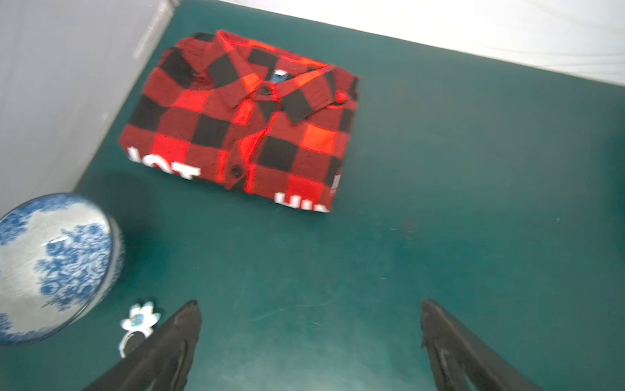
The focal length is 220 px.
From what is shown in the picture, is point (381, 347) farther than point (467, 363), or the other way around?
point (381, 347)

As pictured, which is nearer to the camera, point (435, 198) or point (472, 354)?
point (472, 354)

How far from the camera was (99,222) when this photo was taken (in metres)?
0.22

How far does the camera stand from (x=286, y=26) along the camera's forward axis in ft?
1.21

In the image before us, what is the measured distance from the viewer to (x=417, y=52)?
36.5cm

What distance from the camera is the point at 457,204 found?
0.946ft

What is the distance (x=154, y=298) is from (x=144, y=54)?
0.33 m

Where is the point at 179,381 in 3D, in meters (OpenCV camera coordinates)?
(-0.049, 0.064, 0.083)

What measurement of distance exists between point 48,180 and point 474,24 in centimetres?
61.6

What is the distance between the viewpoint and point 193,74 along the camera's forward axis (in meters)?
0.29

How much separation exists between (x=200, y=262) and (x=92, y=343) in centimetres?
11.8

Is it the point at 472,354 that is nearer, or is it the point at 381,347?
the point at 472,354

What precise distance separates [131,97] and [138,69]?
0.162 feet

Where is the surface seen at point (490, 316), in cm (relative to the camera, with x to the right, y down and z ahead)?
(19.5, 12.4, 25.0)

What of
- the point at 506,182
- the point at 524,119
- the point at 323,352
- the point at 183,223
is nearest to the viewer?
the point at 323,352

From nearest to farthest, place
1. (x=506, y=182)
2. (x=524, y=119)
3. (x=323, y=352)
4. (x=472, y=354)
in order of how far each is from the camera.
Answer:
(x=472, y=354), (x=323, y=352), (x=506, y=182), (x=524, y=119)

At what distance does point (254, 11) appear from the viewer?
1.226ft

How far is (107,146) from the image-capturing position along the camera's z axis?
0.955ft

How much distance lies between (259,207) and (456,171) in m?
0.26

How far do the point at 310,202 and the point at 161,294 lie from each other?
18.5cm

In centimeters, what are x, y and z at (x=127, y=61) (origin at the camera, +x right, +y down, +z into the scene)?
(-28.0, -19.0, 33.4)

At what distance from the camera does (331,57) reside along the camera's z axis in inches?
13.93

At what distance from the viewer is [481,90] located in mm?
348
